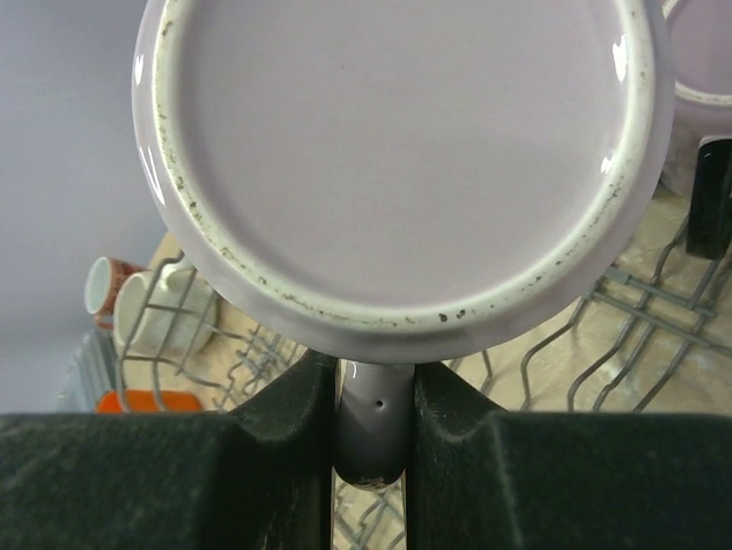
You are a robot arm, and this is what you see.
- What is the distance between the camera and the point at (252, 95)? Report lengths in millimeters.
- 91 millimeters
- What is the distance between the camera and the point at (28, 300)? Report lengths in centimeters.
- 64.0 centimeters
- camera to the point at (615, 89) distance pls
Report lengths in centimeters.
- 8.7 centimeters
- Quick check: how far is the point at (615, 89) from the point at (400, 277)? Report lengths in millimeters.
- 56 millimeters
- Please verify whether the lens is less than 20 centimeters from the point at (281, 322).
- yes
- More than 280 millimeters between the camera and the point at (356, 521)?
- yes
